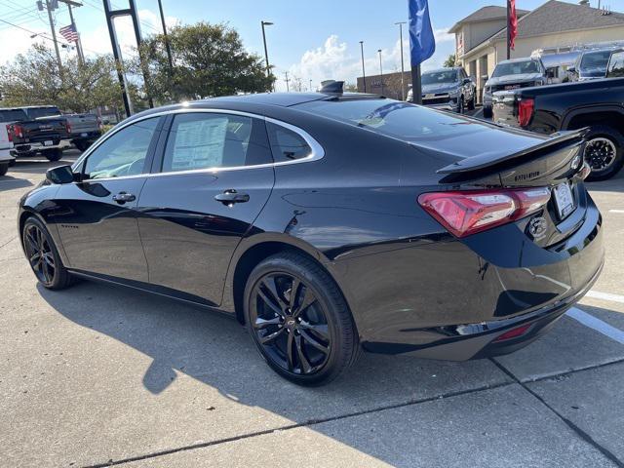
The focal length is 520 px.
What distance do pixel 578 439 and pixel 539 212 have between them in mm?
1030

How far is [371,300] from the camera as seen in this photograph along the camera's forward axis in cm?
247

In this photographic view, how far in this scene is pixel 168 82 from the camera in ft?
72.2

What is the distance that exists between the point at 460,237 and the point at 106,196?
2.74 meters

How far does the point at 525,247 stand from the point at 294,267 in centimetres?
112

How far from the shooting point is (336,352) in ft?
8.73

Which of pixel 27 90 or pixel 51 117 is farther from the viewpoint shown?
pixel 27 90

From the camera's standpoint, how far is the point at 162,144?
3553 millimetres

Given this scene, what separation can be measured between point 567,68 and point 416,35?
50.7 ft

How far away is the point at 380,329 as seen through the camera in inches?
98.3

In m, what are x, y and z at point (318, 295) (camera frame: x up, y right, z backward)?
(-0.32, 0.03, -2.64)

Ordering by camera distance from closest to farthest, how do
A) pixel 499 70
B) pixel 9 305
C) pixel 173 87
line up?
1. pixel 9 305
2. pixel 499 70
3. pixel 173 87

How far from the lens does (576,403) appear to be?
255 centimetres

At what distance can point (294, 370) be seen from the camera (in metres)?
2.93

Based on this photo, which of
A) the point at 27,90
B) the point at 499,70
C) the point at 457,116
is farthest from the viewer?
the point at 27,90

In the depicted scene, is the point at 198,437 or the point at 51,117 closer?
the point at 198,437

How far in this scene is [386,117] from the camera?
3049 mm

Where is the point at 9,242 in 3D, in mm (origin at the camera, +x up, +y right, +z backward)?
(-115, -4200, -7152)

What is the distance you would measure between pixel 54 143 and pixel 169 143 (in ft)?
52.7

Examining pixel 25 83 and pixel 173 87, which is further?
pixel 25 83

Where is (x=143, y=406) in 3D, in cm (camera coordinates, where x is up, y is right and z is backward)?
(-97, -94, -290)

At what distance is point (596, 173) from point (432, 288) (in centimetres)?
614

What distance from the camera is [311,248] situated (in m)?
2.60
